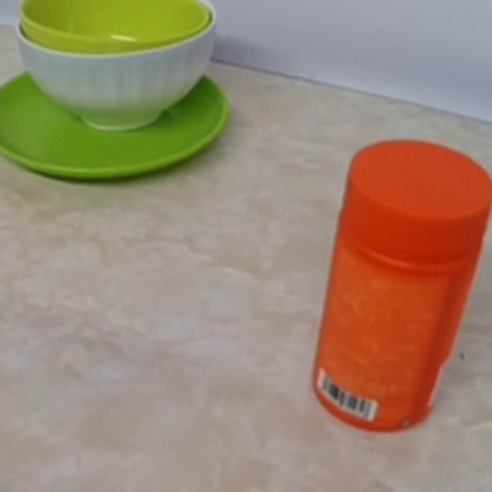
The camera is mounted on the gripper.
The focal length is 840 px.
1. After exchanging the two side halves of this picture, would the left half contain the orange bottle located at column 398, row 284?
Yes.
2. Scanning the photo from its left edge to its right, does the centre come after or before the saucer located at column 32, row 136?
After.
